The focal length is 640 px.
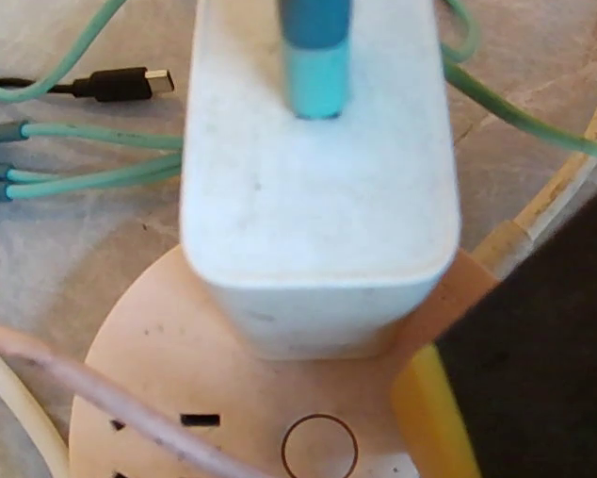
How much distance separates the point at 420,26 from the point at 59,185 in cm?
11.4

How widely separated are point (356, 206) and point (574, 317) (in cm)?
2.6

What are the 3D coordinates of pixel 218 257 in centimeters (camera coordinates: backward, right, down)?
(-6.5, -0.8, 0.2)

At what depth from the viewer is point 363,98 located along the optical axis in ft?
0.228

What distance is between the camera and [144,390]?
0.111 metres

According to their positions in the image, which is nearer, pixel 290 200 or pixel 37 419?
pixel 290 200

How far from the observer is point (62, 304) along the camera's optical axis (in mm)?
157

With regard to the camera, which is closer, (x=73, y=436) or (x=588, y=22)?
(x=73, y=436)

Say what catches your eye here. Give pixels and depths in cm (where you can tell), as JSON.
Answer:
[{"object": "white charger", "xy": [312, 198], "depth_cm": 6.7}, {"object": "round pink socket hub", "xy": [161, 375], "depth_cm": 11.2}, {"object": "pinkish cord", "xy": [4, 337]}]

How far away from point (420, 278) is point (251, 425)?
2.35 inches

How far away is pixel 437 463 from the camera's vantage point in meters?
0.083

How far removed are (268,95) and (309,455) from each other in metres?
0.069

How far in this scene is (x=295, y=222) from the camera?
0.216 feet

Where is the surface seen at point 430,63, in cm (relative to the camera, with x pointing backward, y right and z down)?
(-7.1, 1.5, -2.1)

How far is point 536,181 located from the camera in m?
0.162

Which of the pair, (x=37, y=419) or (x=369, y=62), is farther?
(x=37, y=419)

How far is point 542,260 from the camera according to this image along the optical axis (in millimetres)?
64

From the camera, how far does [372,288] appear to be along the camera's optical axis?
0.066 metres
